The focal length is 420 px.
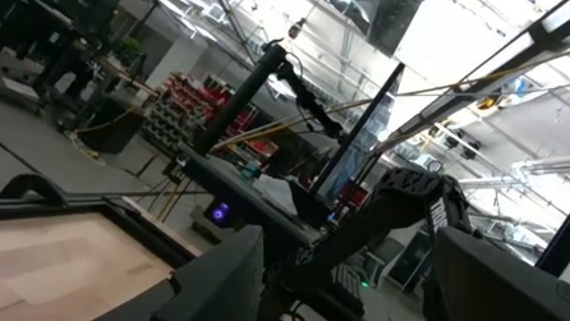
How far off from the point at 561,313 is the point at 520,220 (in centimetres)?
558.1

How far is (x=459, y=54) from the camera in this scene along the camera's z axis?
3.926m

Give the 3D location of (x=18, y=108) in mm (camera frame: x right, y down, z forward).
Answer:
(-2460, -483, 3991)

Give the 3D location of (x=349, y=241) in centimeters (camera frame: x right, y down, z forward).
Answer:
(10.4, 12.9, 65.7)

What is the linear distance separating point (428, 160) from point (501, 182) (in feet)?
3.075

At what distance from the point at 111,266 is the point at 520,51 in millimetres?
2471

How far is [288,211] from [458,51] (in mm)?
3344

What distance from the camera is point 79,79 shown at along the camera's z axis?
4.345m

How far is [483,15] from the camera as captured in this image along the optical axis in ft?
10.972

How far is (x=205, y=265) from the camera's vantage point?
80 mm

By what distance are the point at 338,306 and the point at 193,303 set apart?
104.6 centimetres

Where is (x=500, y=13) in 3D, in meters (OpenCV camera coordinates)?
(1.710, -1.168, 3.188)

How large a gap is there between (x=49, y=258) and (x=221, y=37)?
5.434 meters

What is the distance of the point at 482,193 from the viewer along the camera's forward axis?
520.5 cm

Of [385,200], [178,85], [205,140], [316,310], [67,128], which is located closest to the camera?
[385,200]

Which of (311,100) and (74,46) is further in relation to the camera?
(74,46)

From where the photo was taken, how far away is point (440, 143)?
5.338m

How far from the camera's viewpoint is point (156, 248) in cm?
78.4

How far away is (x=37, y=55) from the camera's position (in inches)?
165.36

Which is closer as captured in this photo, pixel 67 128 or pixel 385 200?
pixel 385 200

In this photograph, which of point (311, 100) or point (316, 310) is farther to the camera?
point (311, 100)

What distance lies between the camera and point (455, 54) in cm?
395.7

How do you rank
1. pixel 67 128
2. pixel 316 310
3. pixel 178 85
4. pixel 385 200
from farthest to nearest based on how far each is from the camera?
pixel 178 85 → pixel 67 128 → pixel 316 310 → pixel 385 200
